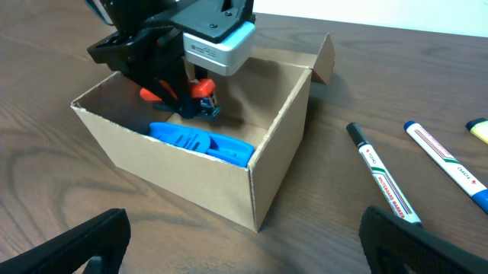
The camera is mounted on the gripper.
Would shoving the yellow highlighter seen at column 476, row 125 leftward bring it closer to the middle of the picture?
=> yes
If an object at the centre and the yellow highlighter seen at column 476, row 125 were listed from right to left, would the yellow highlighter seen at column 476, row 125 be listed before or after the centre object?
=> before
